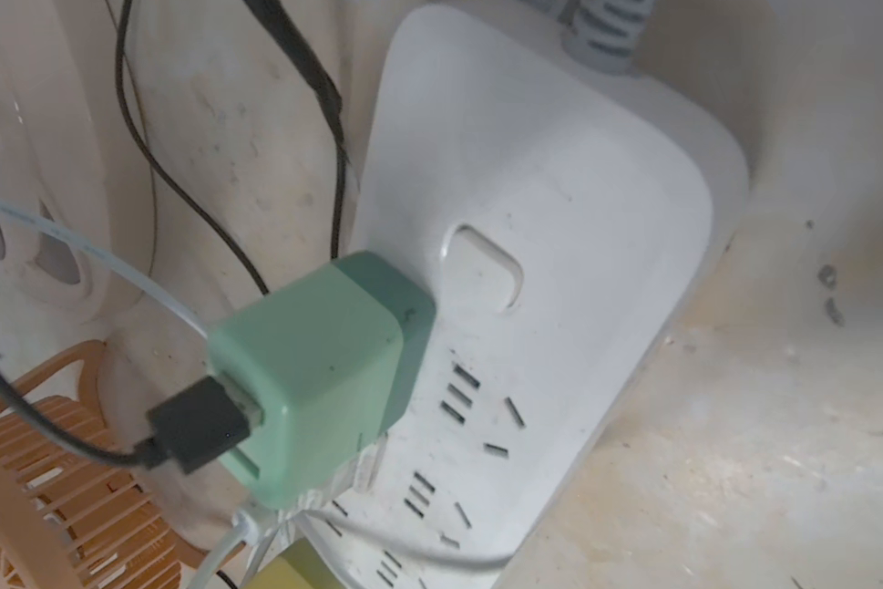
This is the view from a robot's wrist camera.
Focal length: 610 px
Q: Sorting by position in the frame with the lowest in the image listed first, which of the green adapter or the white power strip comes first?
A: the green adapter
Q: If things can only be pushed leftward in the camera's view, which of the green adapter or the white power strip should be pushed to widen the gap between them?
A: the green adapter
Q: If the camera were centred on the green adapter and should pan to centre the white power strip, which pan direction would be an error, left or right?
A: left
